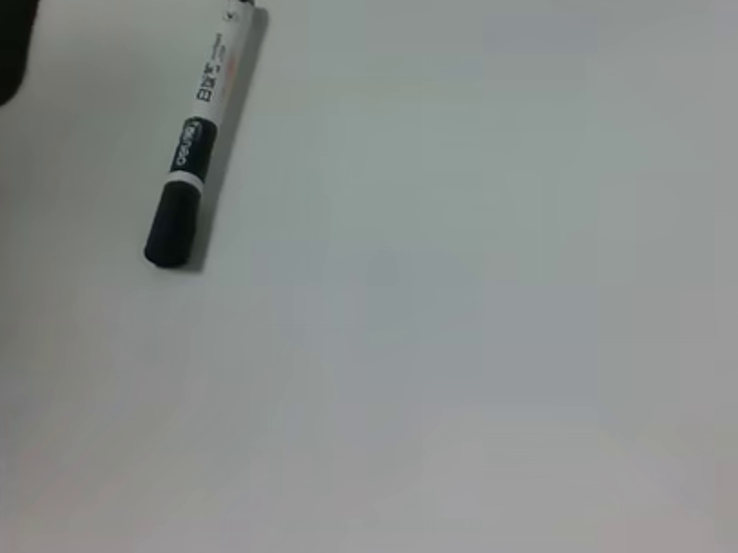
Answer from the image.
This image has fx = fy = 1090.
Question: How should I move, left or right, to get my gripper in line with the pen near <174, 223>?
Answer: left

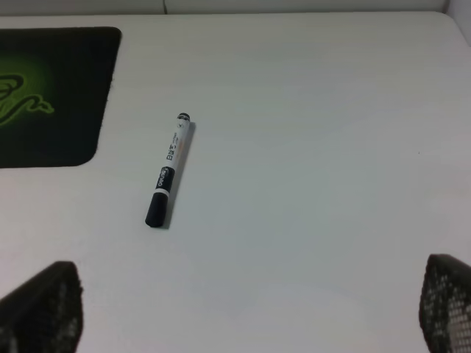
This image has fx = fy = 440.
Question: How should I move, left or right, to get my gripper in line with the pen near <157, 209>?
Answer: left

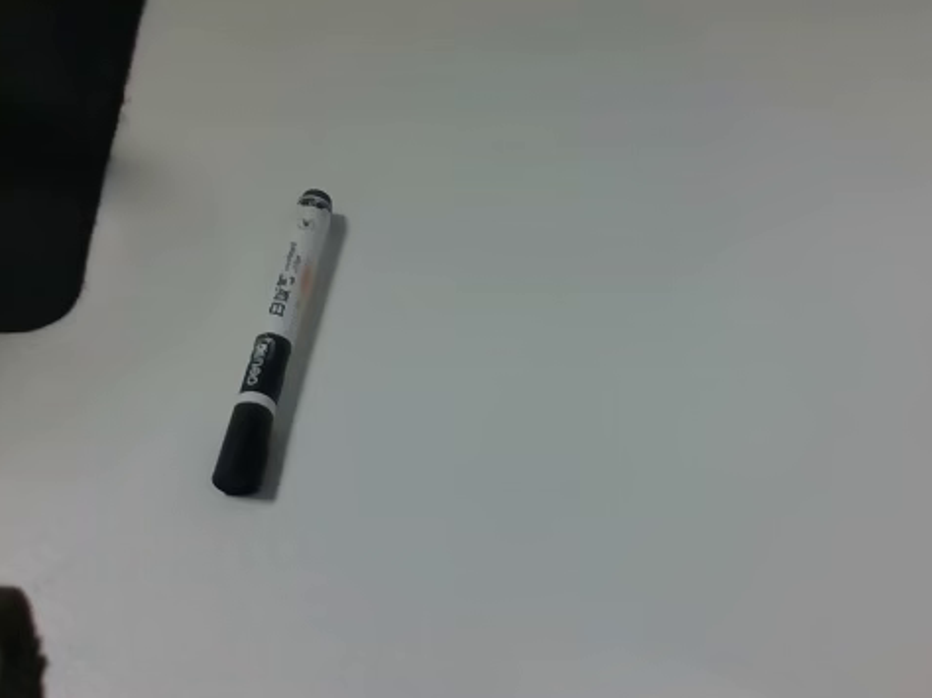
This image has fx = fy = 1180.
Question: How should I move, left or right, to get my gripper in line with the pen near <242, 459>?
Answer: left

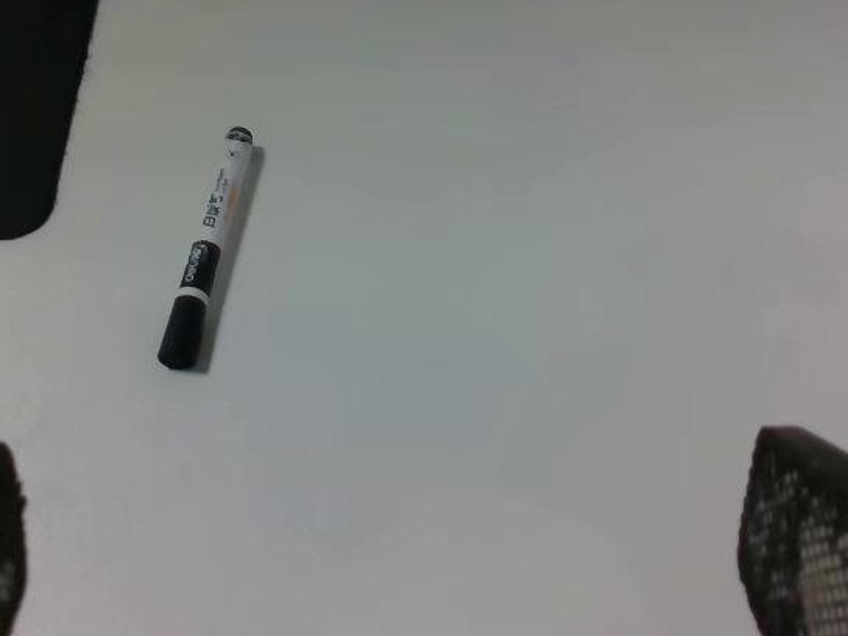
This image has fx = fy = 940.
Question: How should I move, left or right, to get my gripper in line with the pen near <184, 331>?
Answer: left

